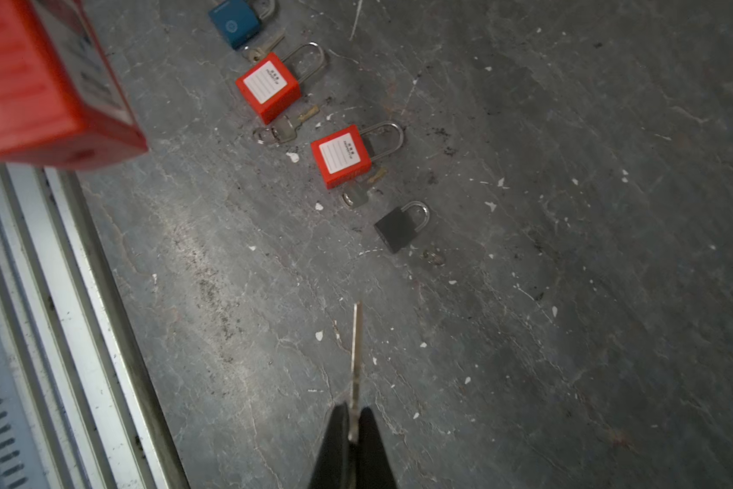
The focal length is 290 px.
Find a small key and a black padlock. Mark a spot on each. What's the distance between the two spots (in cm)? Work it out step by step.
Small key: at (253, 54), depth ~ 28.8 cm
Black padlock: at (397, 230), depth ~ 27.3 cm
Gap in the image plane ~ 21.5 cm
Depth gap = 28.8 - 27.3 = 1.5 cm
Total distance = sqrt(gap in the image plane**2 + depth gap**2) = sqrt(21.5**2 + 1.5**2) = 21.6 cm
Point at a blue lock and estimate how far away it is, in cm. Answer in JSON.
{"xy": [236, 21], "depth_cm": 27.6}
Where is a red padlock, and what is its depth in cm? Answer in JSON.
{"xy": [270, 88], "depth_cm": 26.5}
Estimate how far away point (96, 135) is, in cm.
6.5
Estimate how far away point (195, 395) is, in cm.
25.9
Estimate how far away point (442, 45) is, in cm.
29.9
